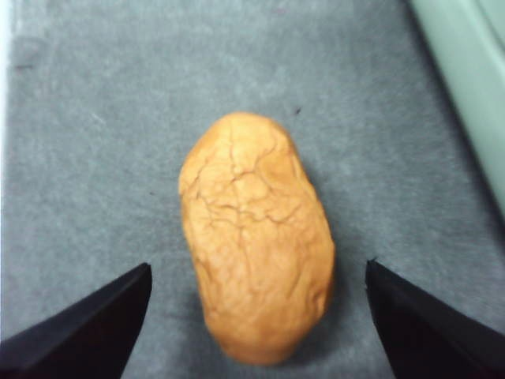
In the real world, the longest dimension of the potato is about 8.5 centimeters.
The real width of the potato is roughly 4.5 centimeters.
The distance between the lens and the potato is 11.5 centimeters.
